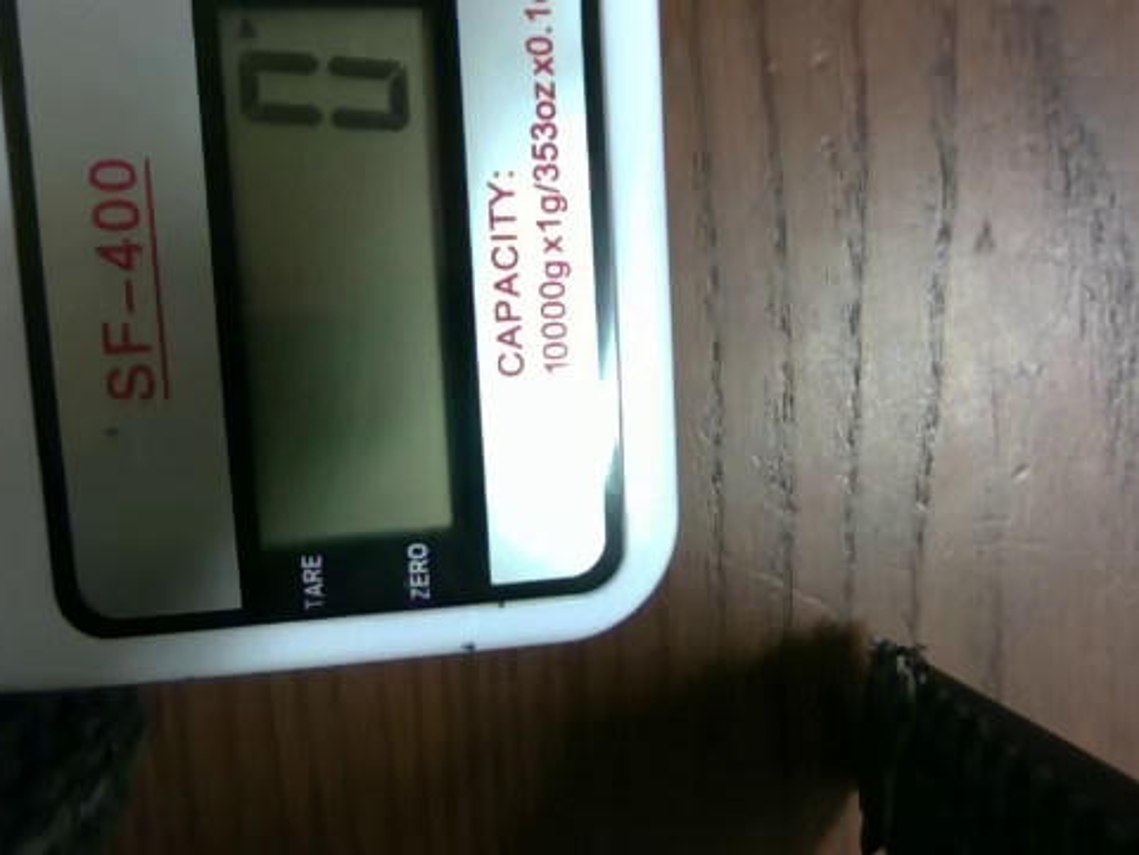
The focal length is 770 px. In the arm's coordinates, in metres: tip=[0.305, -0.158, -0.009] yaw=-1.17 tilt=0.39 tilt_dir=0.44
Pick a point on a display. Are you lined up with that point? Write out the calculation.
Display: pixel (342, 283)
Spot straight below the gripper: (495, 693)
Gap right in the picture ≈ -0.015 m
Gap up in the picture ≈ 0.049 m
Picture right, in the arm's axes = (cos(yaw), sin(yaw)) = (cos(-1.17), sin(-1.17)) = (0.390, -0.921)
Picture up, in the arm's axes = (-sin(yaw), cos(yaw)) = (0.921, 0.390)
Move = gap right × picture right + gap up × picture up = -0.015 × (0.390, -0.921) + 0.049 × (0.921, 0.390) = (0.039, 0.033) m
Target = tip + move = (0.305, -0.158) + (0.039, 0.033) = (0.344, -0.125) m
Distance to move = √(0.039² + 0.033²) = 0.051 m
Lined up (within 0.02 m)? 0.051 ≥ 0.02, so no
